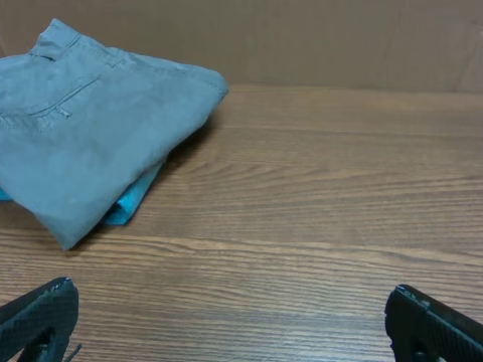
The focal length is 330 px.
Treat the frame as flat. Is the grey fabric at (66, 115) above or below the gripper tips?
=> The grey fabric at (66, 115) appears above the gripper tips in the frame.
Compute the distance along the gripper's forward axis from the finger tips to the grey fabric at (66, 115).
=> In the gripper's forward direction, the gap from the tips to the grey fabric at (66, 115) measures 26.4 cm.
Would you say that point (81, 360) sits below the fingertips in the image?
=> Yes.
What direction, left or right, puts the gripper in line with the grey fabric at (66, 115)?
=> Relative to the gripper, the grey fabric at (66, 115) is on the left.
